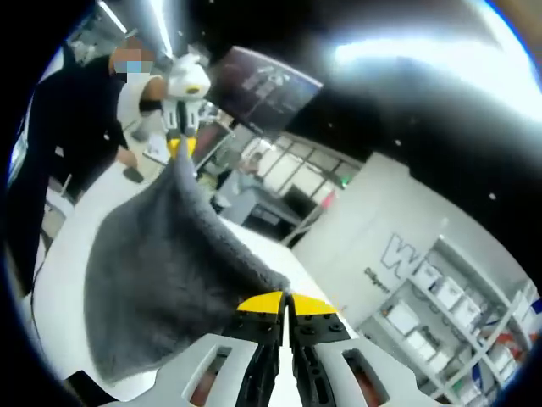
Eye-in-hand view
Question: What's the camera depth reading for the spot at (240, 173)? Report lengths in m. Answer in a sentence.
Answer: The range from the camera to the spot at (240, 173) is 2.85 m.

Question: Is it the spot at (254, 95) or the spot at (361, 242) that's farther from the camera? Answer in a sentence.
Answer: Between the spot at (254, 95) and the spot at (361, 242), the greater distance from the camera belongs to the spot at (361, 242).

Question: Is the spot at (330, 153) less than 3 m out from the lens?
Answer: No

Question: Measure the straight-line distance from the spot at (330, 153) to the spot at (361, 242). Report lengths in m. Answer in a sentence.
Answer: A straight line from the spot at (330, 153) to the spot at (361, 242) would be 2.67 m long.

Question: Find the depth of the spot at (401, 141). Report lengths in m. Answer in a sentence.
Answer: The depth at the spot at (401, 141) is 2.07 m.

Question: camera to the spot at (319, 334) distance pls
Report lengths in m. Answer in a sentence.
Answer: The distance from the camera to the spot at (319, 334) is 0.07 m.

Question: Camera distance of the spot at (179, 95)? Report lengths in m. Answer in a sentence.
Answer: From where the picture was taken, the spot at (179, 95) is about 0.23 m away.

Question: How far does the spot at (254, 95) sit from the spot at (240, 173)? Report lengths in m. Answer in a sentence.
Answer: The spot at (254, 95) lies at a distance from the spot at (240, 173) of about 2.26 m.

